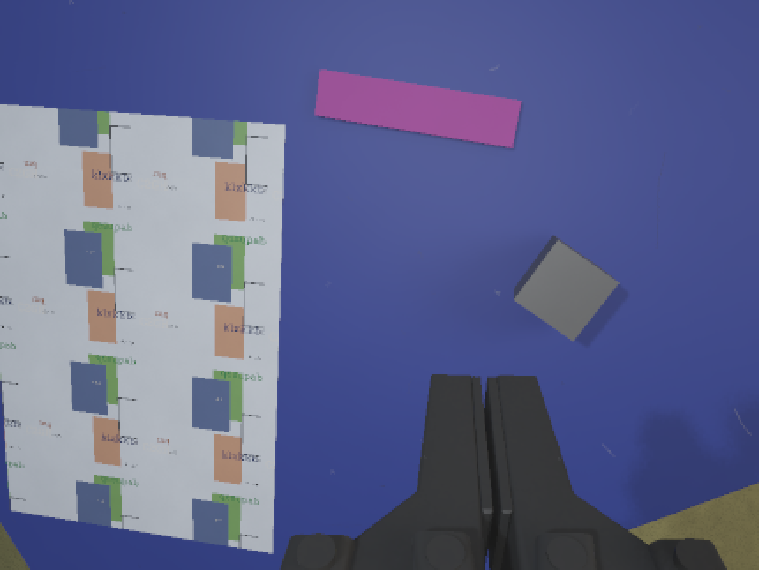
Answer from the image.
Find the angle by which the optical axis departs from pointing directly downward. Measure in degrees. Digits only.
15
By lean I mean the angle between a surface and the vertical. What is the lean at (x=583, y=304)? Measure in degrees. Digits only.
90
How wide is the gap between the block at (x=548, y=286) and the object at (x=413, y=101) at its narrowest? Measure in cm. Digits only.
6
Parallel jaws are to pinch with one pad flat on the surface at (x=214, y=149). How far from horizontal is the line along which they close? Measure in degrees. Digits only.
90
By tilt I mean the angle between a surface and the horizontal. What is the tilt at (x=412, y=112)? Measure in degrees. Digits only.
0
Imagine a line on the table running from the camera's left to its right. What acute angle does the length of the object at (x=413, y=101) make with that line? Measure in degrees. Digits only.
9
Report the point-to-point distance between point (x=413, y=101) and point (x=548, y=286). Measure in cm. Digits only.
13
